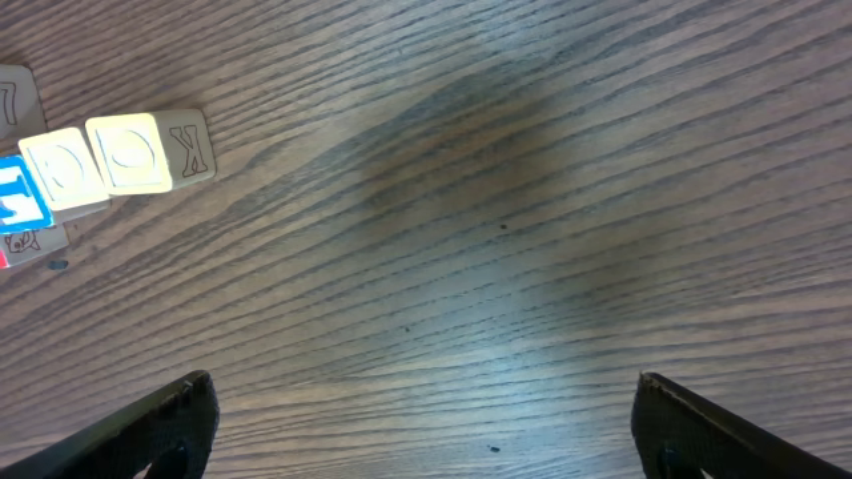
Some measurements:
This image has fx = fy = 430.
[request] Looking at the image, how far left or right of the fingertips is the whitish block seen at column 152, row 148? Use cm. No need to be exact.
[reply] 10 centimeters to the left.
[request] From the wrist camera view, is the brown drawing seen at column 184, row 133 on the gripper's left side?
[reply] Yes.
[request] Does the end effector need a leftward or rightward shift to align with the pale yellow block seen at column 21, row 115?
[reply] Left.
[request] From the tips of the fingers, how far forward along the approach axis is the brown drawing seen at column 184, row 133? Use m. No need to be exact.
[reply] 0.10 meters.
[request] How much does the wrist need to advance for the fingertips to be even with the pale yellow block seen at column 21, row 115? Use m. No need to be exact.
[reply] 0.12 meters.
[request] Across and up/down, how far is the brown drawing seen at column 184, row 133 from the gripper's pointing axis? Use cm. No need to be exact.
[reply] 10 centimeters to the left; 4 centimeters up.
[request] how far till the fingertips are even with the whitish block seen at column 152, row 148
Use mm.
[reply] 88 millimeters.
